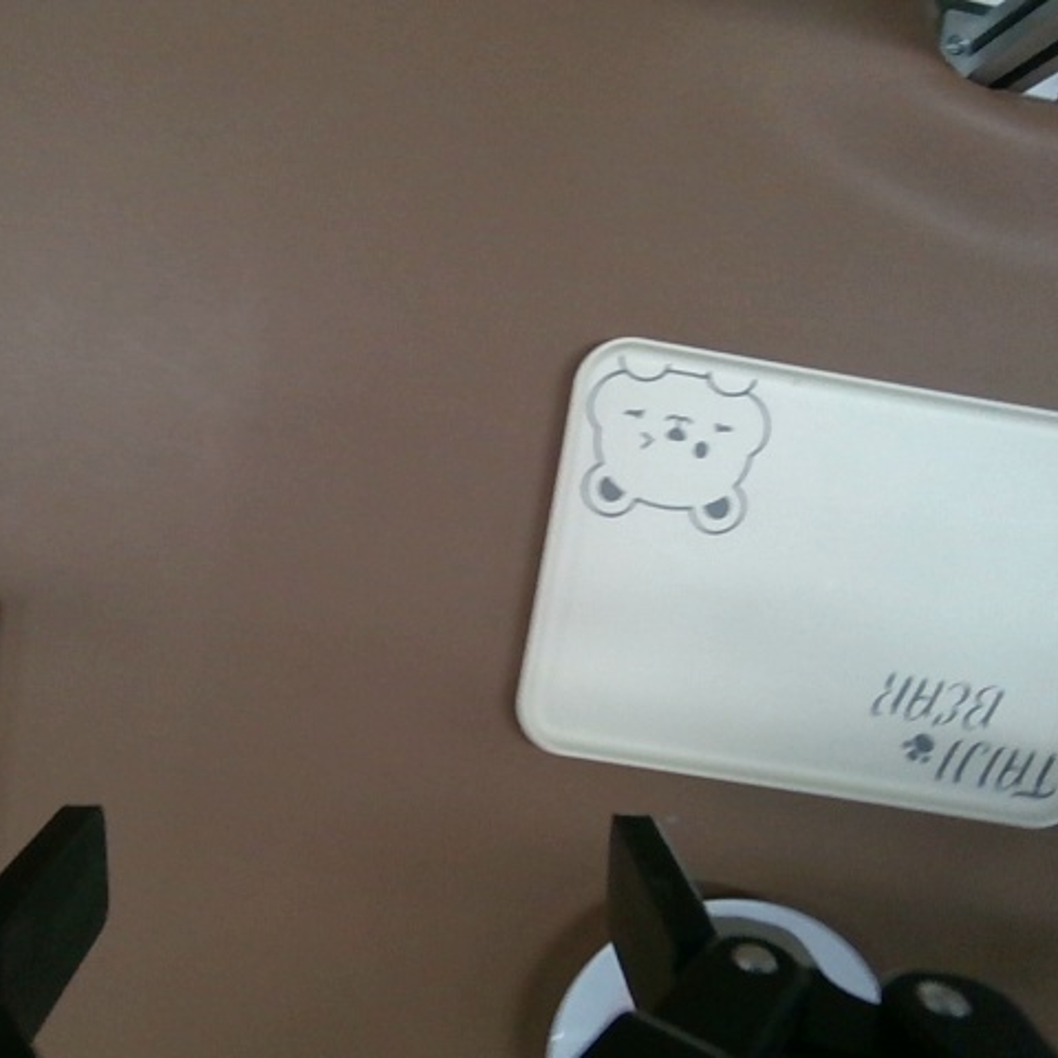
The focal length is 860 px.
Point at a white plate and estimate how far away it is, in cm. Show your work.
Pixel: (818, 583)
Edges: (798, 788), (869, 382)
Size in pixels = sqrt((869 - 798)**2 + (788 - 382)**2) = 412 px
Actual size ~ 26.7 cm
Depth = focal length * actual size / size in pixels = 860 * 26.7 / 412 = 55.7 cm
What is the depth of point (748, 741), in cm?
55.5
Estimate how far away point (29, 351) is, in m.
0.54
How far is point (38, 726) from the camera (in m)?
0.55
